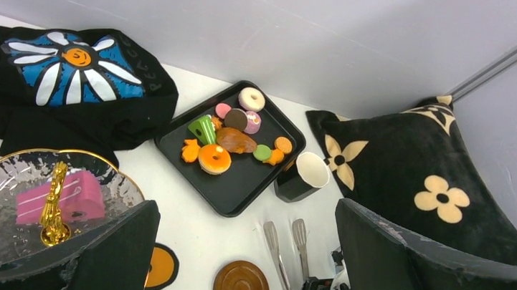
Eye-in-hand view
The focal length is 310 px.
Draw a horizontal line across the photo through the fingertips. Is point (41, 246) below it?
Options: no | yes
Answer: yes
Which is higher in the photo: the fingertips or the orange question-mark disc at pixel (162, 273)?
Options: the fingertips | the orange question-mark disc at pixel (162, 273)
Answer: the fingertips
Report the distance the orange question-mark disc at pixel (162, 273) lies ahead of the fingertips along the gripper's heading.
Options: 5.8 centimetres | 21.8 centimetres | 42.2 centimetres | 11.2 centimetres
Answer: 11.2 centimetres
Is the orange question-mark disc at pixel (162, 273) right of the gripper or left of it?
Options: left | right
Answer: left
